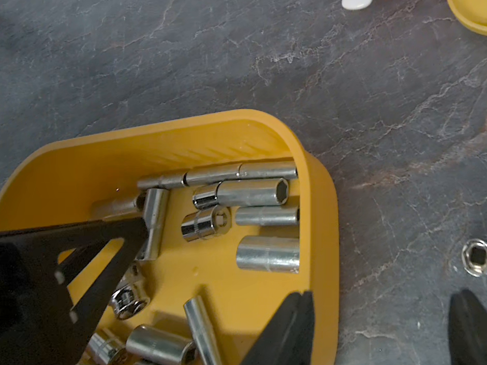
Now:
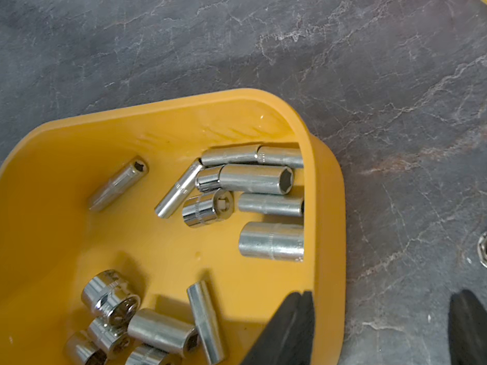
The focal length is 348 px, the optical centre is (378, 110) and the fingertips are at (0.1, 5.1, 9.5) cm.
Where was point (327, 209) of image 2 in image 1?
[321, 221]
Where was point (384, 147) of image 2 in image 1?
[375, 163]
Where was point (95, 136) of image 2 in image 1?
[94, 156]
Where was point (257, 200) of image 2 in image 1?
[254, 212]
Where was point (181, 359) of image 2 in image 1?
out of view
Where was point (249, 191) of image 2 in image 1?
[246, 205]
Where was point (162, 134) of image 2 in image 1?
[161, 153]
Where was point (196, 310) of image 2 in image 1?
[193, 324]
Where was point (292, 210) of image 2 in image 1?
[288, 219]
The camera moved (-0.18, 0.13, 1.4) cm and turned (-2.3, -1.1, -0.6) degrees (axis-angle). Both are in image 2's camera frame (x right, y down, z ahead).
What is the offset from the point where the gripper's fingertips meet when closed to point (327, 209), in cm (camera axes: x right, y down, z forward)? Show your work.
In image 1: (321, 221)
Lens distortion: small
Corrected for the turn = (321, 221) rotated by (2.3, 1.1, 0.6) degrees = (327, 205)
Shift in y = 205 - 209 = -4 px, too small to triangulate
Estimated depth: about 17.0 cm
Right of the camera: about -2.5 cm
Down from the camera: about 4.5 cm
From the fingertips = (right, down, depth) - fingertips = (-2.5, 4.5, 17.0) - (0.1, 5.1, 9.5) = (-2.6, -0.6, 7.5) cm
Between the fingers? no
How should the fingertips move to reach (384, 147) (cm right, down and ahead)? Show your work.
In image 1: (375, 163)
Lens distortion: small
Corrected for the turn = (375, 163) rotated by (2.3, 1.1, 0.6) degrees = (381, 149)
Shift in x = 381 - 384 = -3 px, too small to triangulate
Estimated depth: about 22.0 cm
Right of the camera = (x - centre x) * depth / focal length = (384 - 378) * 22.0 / 348 = 0.4 cm
Down from the camera = (y - centre y) * depth / focal length = (147 - 110) * 22.0 / 348 = 2.3 cm
From the fingertips = (right, down, depth) - fingertips = (0.4, 2.3, 22.0) - (0.1, 5.1, 9.5) = (0.3, -2.8, 12.5) cm
Between the fingers? no
